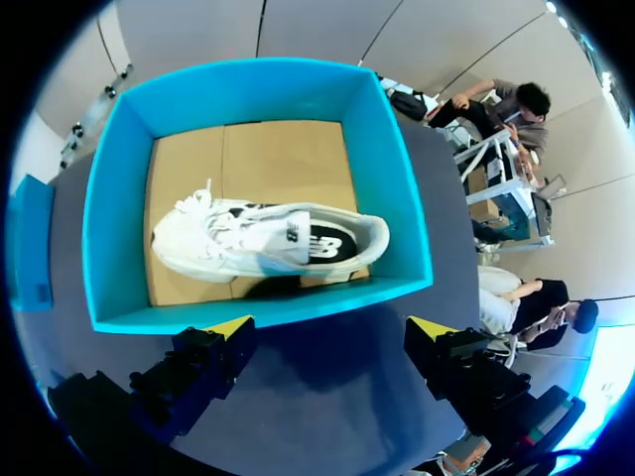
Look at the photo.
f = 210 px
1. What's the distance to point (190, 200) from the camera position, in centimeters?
18.9 cm
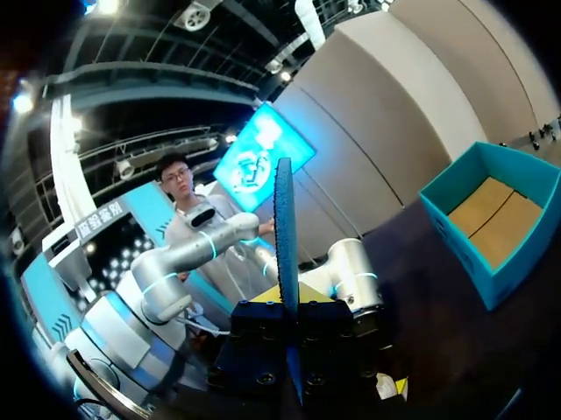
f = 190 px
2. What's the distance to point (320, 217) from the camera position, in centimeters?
223.1 cm
